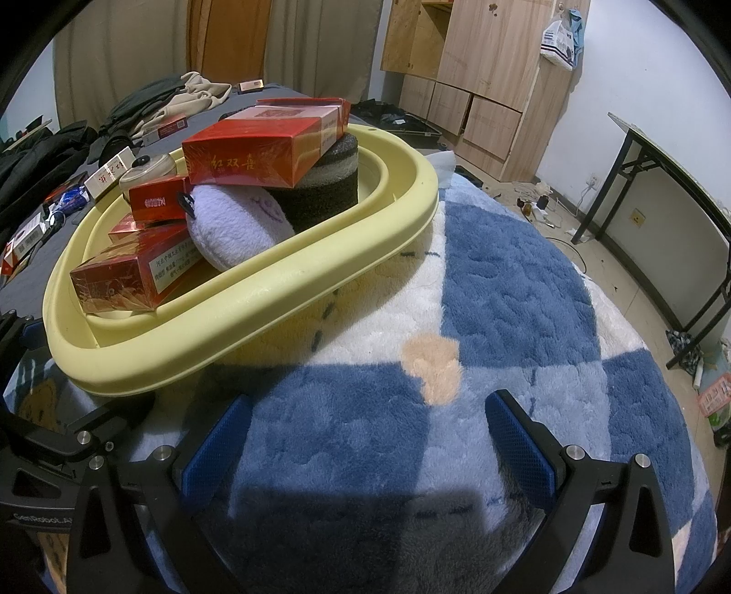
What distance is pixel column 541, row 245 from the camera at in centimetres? 19.4cm.
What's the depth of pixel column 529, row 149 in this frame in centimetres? 124.6cm.
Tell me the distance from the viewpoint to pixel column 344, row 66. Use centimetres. 119.8cm.
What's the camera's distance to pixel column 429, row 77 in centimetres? 131.8cm.
